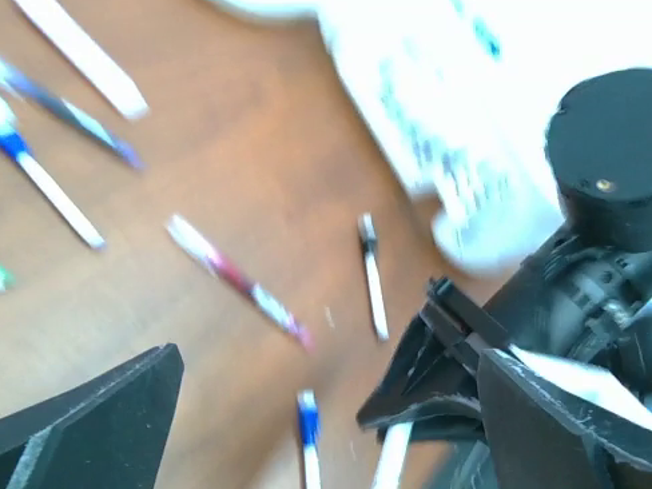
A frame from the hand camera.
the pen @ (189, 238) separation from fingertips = 29 cm
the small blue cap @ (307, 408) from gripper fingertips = 26 cm
